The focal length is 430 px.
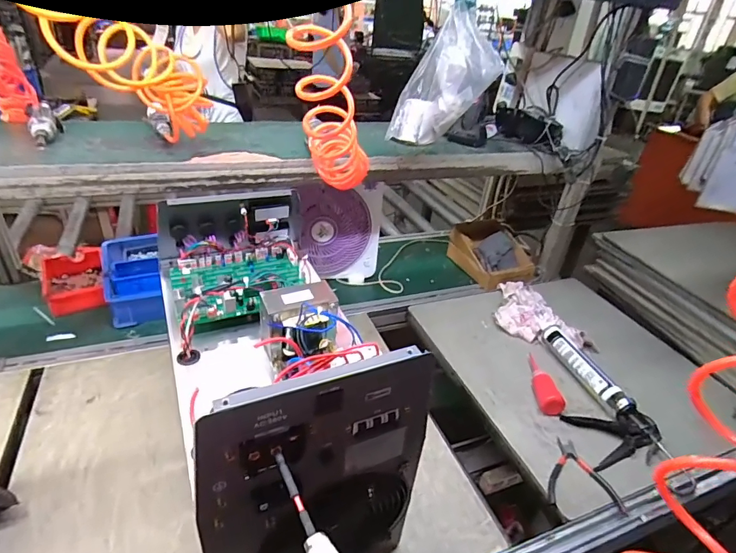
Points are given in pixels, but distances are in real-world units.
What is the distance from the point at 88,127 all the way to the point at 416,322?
868 mm

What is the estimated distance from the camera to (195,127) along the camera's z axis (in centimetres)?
84.1

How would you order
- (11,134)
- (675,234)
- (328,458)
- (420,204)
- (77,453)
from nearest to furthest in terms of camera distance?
(328,458) < (77,453) < (11,134) < (675,234) < (420,204)

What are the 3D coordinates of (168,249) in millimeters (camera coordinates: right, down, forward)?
(-352, -48, 753)

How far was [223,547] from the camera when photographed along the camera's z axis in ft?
1.475

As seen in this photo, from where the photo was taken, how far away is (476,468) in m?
1.104

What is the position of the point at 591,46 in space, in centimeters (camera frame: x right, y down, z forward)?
(56.2, -57.9, 106.7)

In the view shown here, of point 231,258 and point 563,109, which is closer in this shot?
point 231,258

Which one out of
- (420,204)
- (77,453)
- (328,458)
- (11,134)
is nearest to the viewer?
(328,458)

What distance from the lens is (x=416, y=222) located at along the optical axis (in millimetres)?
1764

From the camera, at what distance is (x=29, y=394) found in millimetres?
820

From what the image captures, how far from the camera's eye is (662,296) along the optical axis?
1158 millimetres

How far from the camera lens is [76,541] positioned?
0.607m

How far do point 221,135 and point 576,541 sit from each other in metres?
1.043

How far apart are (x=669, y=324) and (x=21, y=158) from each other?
5.093ft

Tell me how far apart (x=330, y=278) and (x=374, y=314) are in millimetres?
166

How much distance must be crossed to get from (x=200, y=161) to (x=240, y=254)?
0.692 feet

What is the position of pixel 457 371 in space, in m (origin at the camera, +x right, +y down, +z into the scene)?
(0.202, 0.215, 0.972)

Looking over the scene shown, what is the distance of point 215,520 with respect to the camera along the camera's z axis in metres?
0.415

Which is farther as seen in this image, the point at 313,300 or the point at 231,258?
the point at 231,258

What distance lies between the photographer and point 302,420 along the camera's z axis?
398 mm

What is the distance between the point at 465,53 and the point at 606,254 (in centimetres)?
84.4
